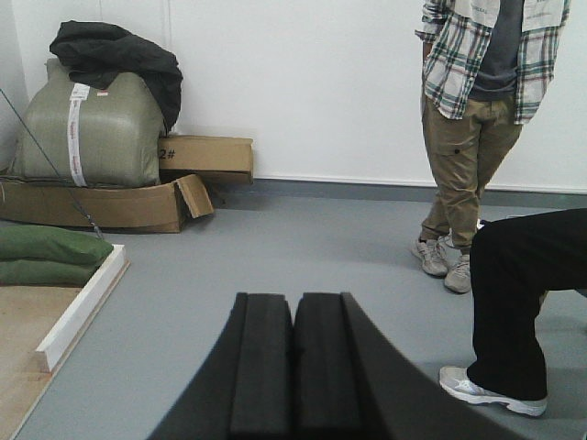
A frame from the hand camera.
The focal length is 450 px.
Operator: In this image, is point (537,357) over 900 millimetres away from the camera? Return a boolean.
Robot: true
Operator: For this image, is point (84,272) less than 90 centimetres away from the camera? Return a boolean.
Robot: false
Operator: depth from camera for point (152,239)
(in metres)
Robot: about 2.167 metres
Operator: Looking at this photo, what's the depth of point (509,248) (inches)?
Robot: about 44.8 inches
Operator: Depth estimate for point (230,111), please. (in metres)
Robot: about 2.580 metres
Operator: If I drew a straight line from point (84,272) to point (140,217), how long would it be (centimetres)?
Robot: about 48.4 centimetres
